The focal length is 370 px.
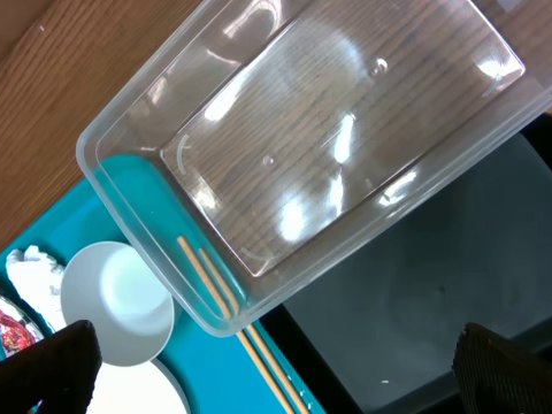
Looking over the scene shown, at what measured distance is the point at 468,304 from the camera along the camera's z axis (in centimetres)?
31.3

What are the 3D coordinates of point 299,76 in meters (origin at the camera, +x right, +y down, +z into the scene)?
(0.021, -0.114, 0.326)

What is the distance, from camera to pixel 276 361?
1.164ft

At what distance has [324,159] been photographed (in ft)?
1.079

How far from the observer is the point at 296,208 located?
1.116 ft

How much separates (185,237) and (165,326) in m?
0.092

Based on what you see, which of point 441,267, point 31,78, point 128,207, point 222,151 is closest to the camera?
point 128,207

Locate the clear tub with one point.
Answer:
(347, 150)

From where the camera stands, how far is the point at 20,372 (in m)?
0.068

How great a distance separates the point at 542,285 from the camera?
0.298 m

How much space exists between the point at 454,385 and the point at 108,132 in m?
0.354

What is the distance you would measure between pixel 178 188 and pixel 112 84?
127mm

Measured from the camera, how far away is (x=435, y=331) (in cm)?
32.2

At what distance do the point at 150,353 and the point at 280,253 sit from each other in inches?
6.08

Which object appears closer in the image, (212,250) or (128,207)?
(128,207)

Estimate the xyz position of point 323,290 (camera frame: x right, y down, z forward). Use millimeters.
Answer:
(44, 76, 341)

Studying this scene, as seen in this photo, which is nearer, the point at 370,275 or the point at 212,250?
the point at 370,275

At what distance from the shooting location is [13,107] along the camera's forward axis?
0.404m
